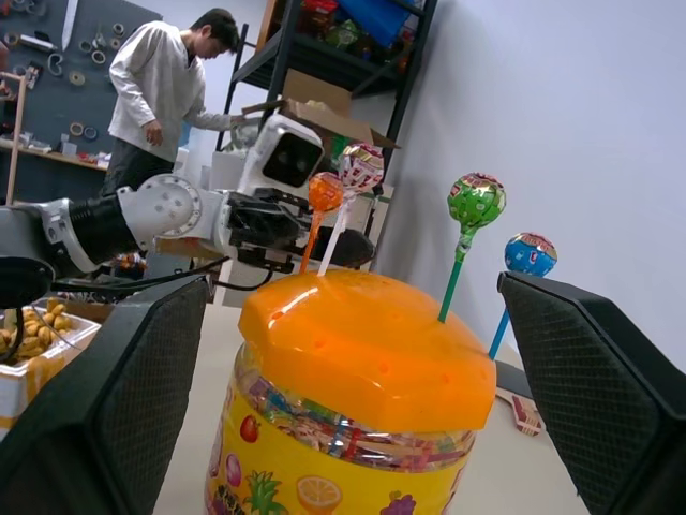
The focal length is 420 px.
**Question:** How far is the spot at pixel x=150, y=497 from me, looking through this camera? In inches, please. Roughly is fine. Reply in plain English.
**Answer:** I'd say 3 inches.

**Question:** If I'm looking through this camera, how far away is the spot at pixel x=572, y=336? In inches, please. Roughly is fine. Reply in plain English.
**Answer:** Roughly 3 inches from the viewpoint.

**Question:** Work out how far the spot at pixel x=565, y=427 is from the spot at pixel x=311, y=203. In inches, please. Roughly is fine. Reply in plain English.
**Answer:** Approximately 7 inches.

